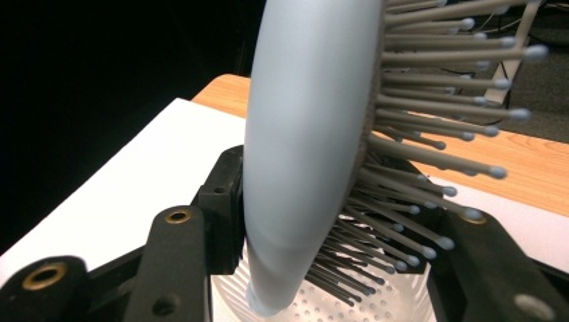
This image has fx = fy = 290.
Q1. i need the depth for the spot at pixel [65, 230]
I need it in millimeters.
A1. 355

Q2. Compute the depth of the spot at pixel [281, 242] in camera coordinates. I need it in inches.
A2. 2.6

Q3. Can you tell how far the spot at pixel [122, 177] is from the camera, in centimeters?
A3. 39.1

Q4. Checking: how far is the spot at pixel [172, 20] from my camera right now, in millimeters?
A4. 1073

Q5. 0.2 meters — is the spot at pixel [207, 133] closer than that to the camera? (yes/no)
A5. No.

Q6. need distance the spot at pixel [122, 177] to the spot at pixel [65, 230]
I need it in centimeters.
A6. 8.8

